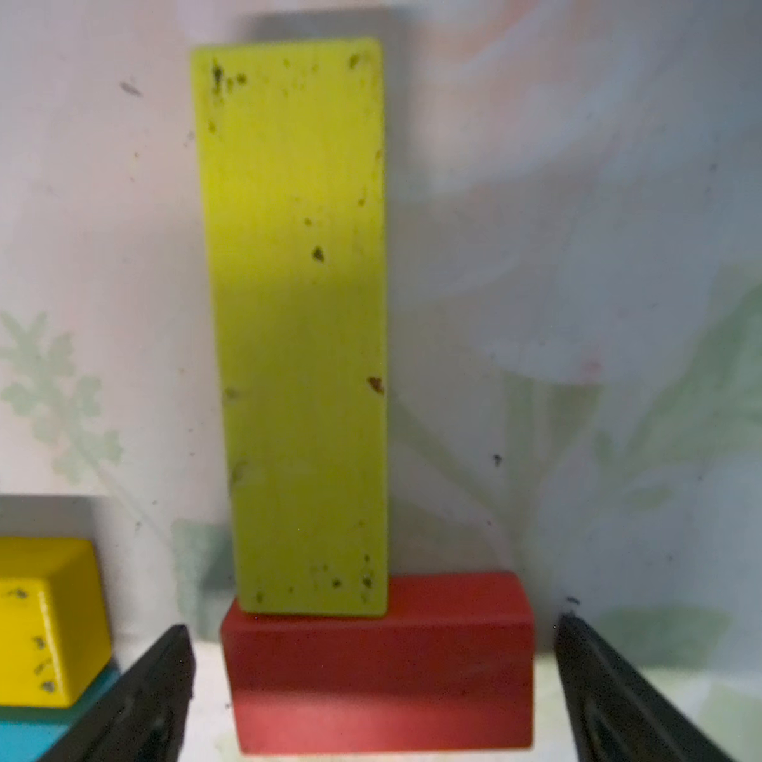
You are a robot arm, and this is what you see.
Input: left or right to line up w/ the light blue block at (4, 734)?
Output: left
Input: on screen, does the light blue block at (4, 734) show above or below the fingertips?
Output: below
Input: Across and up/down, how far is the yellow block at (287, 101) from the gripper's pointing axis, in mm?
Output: left 11 mm; up 95 mm
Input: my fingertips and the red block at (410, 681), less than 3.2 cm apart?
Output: yes
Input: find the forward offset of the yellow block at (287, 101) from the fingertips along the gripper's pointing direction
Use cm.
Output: 1.3 cm
